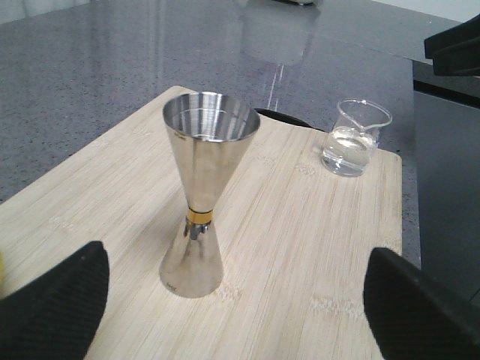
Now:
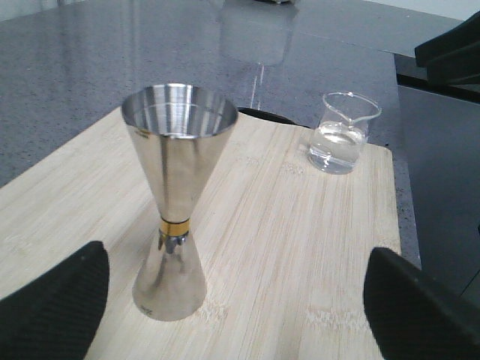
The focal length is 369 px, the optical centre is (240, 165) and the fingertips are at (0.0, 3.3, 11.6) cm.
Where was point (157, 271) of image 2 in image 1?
[183, 254]
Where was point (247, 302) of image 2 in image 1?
[258, 287]
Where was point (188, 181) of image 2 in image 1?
[214, 177]
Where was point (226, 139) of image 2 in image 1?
[249, 142]
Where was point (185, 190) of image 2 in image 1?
[211, 185]
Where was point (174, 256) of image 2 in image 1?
[197, 242]
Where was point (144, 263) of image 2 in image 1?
[170, 246]
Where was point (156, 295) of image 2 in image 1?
[180, 274]
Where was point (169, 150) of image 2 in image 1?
[200, 150]
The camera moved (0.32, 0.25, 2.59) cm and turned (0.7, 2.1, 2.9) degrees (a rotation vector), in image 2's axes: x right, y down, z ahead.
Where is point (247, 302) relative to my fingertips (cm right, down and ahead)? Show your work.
Same point in image 1: (258, 287)
Lens distortion: small
With the camera's turn undone = (258, 287) rotated by (-0.7, -2.1, -2.9) degrees = (251, 291)
Parallax in y = 291 − 302 = -11 px
Pixels from centre = 291 − 165 = 126 px
Depth = (focal length × move down − pixels from centre × move ahead) / parallax = (369 × 0.25 − 126 × 2.59) / (-11) = (92.25 − 326.34) / (-11) = -234.09 / (-11) = 21.3 cm
Right of the camera = (x − centre x) × depth / focal length = (247 − 240) × 21.3 / 369 = 0.4 cm
Down from the camera = (y − centre y) × depth / focal length = (302 − 165) × 21.3 / 369 = 7.9 cm
Offset = (right, down, depth) − fingertips = (0.4, 7.9, 21.3) − (0.0, 3.3, 11.6) = (0.4, 4.6, 9.7) cm
If I closed now, would that point be between the fingertips? no
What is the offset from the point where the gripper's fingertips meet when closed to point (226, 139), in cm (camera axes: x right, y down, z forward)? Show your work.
Same point in image 1: (249, 142)
Lens distortion: small
With the camera's turn undone = (249, 142) rotated by (-0.7, -2.1, -2.9) degrees = (234, 146)
Parallax in x = 234 − 226 = 8 px, too small to triangulate
Depth by eye ≈ 15.5 cm
Right of the camera = (x − centre x) × depth / focal length = (226 − 240) × 15.5 / 369 = -0.6 cm
Down from the camera = (y − centre y) × depth / focal length = (139 − 165) × 15.5 / 369 = -1.1 cm
Offset = (right, down, depth) − fingertips = (-0.6, -1.1, 15.5) − (0.0, 3.3, 11.6) = (-0.6, -4.4, 3.9) cm
If I closed now, would that point be between the fingertips? no
